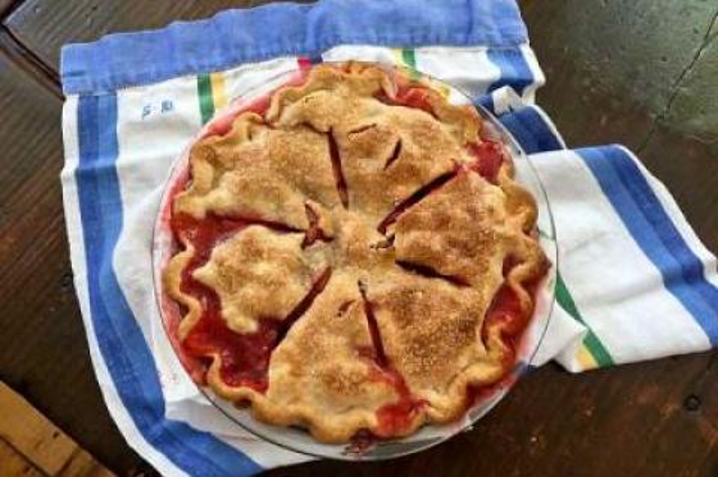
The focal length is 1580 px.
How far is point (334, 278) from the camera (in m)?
0.96
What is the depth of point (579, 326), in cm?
101.1
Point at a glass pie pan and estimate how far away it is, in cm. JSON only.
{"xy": [428, 431], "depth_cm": 94.8}
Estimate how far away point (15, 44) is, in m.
1.08
